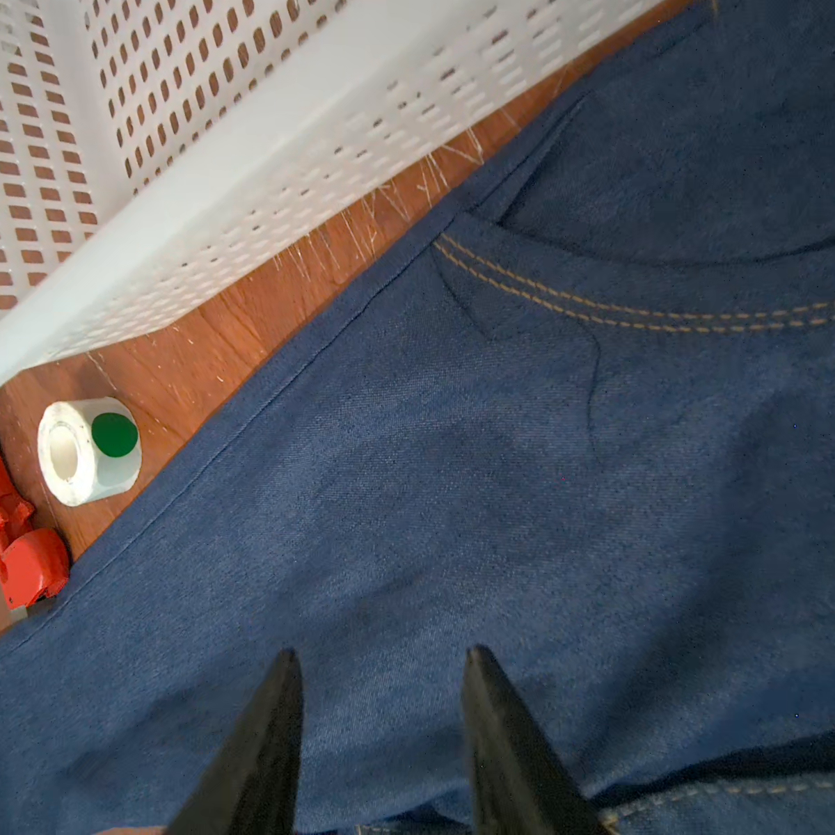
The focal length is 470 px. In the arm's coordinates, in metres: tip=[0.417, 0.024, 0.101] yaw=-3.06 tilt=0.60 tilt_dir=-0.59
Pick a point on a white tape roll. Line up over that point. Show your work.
White tape roll: pixel (86, 430)
Where the gripper would land: (491, 535)
Offset right in the picture ≈ -0.206 m
Offset up in the picture ≈ 0.023 m
Picture right, in the arm's axes = (cos(yaw), sin(yaw)) = (cos(-3.06), sin(-3.06)) = (-0.997, -0.082)
Picture up, in the arm's axes = (-sin(yaw), cos(yaw)) = (0.082, -0.997)
Move = offset right × picture right + offset up × picture up = -0.206 × (-0.997, -0.082) + 0.023 × (0.082, -0.997) = (0.207, -0.006) m
Goal = tip + move = (0.417, 0.024) + (0.207, -0.006) = (0.624, 0.018) m
Distance to move = √(0.207² + (-0.006)²) = 0.207 m
Lined up before moving (within 0.02 m)? 0.207 ≥ 0.02, so no
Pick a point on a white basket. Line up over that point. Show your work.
White basket: pixel (3, 129)
Where the gripper would land: (491, 535)
Offset right in the picture ≈ -0.221 m
Offset up in the picture ≈ 0.157 m
Picture right, in the arm's axes = (cos(yaw), sin(yaw)) = (cos(-3.06), sin(-3.06)) = (-0.997, -0.082)
Picture up, in the arm's axes = (-sin(yaw), cos(yaw)) = (0.082, -0.997)
Move = offset right × picture right + offset up × picture up = -0.221 × (-0.997, -0.082) + 0.157 × (0.082, -0.997) = (0.233, -0.138) m
Goal = tip + move = (0.417, 0.024) + (0.233, -0.138) = (0.650, -0.114) m
Distance to move = √(0.233² + (-0.138)²) = 0.271 m
Lined up before moving (within 0.02 m)? 0.271 ≥ 0.02, so no
